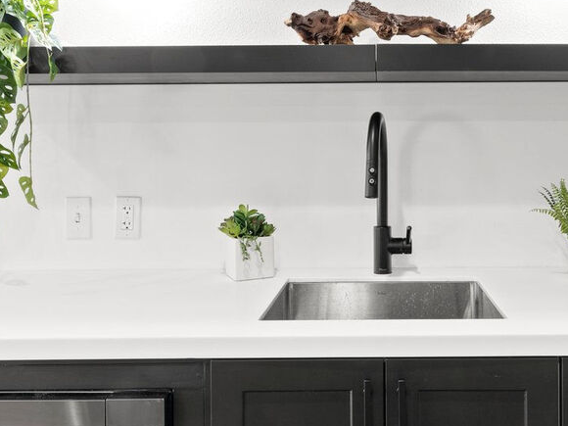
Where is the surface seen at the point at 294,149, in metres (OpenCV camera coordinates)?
(0.03, -0.18, 2.01)

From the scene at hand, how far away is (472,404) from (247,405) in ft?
1.32

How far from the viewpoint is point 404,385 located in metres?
1.31

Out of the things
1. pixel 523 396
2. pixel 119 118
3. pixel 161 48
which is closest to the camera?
pixel 523 396

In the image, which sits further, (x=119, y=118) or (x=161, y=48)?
(x=119, y=118)

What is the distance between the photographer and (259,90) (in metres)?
2.01

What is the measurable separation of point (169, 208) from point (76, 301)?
44 cm

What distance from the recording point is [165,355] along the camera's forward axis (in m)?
1.37

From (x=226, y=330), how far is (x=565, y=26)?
1237mm

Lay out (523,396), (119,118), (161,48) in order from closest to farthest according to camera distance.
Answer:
(523,396) → (161,48) → (119,118)

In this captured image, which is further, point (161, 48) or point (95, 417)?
point (161, 48)

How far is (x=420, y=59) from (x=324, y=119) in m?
0.43

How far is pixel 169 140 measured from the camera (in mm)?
2052

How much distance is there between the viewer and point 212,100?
6.65ft

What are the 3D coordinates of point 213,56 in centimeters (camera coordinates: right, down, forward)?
(-15, -36, 168)

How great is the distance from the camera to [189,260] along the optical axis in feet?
6.79

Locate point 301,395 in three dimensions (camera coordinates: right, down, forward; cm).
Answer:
(4, 32, 134)

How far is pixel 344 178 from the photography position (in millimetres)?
2005

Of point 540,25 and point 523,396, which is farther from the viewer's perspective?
point 540,25

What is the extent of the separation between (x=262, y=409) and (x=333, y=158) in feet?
2.76

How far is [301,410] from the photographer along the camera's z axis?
4.41 ft

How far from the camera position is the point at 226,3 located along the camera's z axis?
6.57ft

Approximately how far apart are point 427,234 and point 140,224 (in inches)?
30.9
